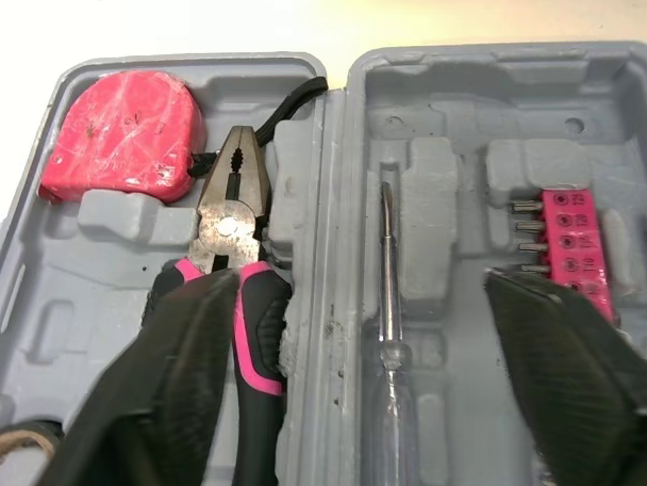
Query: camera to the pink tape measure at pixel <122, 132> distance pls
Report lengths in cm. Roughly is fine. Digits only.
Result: 17
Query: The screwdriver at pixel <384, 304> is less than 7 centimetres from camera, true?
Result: Nope.
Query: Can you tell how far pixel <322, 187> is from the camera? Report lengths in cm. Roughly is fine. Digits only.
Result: 15
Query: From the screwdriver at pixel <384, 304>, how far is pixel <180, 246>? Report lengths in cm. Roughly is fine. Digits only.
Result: 8
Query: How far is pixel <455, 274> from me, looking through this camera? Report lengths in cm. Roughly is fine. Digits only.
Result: 15
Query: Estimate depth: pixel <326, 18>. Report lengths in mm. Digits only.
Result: 206
